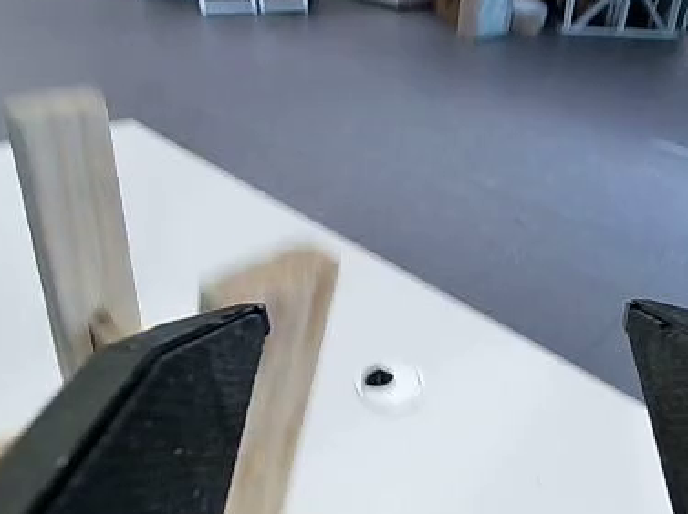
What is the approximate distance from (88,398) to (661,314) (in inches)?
3.17

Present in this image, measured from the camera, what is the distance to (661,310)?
3.27 inches

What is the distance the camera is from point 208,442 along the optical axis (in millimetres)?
81

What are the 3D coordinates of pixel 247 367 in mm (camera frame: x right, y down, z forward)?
(-16, 19, 96)

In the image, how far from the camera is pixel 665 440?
0.08 m

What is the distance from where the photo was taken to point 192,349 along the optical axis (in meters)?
0.08

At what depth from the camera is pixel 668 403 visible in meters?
0.08

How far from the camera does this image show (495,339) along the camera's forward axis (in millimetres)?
494

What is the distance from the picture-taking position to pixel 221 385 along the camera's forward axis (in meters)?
0.09

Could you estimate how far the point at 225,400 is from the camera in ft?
0.29

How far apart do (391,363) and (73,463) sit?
0.43 meters

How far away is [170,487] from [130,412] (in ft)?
0.04

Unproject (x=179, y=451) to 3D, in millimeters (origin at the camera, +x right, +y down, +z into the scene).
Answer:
(-21, 25, 73)

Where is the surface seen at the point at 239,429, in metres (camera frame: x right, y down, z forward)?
(-0.017, 0.028, 0.093)

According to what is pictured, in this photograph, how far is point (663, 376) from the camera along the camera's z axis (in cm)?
7.8
